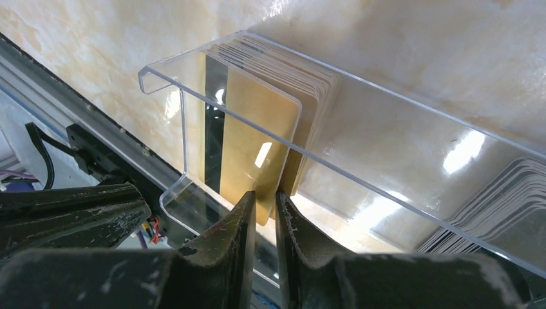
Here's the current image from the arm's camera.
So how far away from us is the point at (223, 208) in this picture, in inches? 10.1 in
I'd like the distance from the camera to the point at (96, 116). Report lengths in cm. 30.9 cm
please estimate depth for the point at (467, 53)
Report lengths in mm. 101 mm
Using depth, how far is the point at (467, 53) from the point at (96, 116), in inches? 13.4 in
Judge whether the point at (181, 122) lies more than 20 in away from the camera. No
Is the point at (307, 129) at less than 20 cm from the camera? Yes
